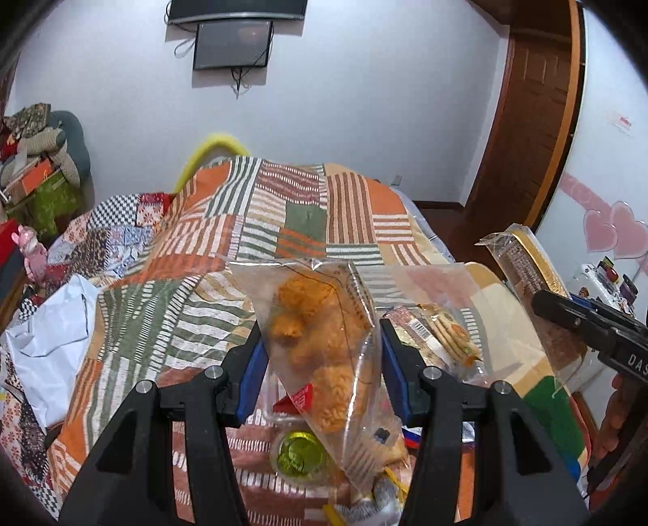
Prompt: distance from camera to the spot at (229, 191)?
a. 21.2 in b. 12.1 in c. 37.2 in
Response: a. 21.2 in

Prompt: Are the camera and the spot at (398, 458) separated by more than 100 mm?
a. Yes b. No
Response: a. Yes

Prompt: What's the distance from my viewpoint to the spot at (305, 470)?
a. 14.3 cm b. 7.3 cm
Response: a. 14.3 cm

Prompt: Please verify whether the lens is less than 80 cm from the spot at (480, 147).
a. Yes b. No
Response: b. No

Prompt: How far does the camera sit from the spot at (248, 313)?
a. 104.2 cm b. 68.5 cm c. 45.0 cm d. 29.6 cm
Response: d. 29.6 cm

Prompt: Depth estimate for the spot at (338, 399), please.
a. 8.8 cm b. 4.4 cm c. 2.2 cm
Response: a. 8.8 cm

